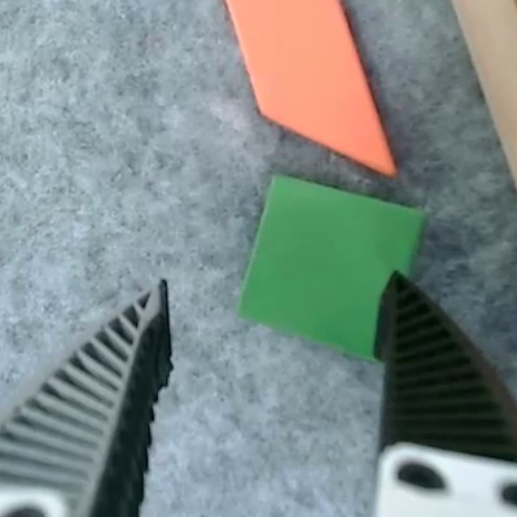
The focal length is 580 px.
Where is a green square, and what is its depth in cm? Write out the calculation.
Location: (328, 250)
Endpoints: (310, 339), (350, 194)
Span in pixels = sqrt((350 - 310)**2 + (339 - 194)**2) = 150 px
True span ~ 3.5 cm
Depth = focal length * true span / span in pixels = 580 * 3.5 / 150 = 13.5 cm
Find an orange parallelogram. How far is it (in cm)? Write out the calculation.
Location: (299, 51)
Endpoints: (248, 71), (352, 37)
Span in pixels = sqrt((352 - 248)**2 + (71 - 37)**2) = 109 px
True span ~ 2.5 cm
Depth = focal length * true span / span in pixels = 580 * 2.5 / 109 = 13.3 cm
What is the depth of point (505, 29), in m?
0.125
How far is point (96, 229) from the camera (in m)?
0.161
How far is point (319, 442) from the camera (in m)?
0.143
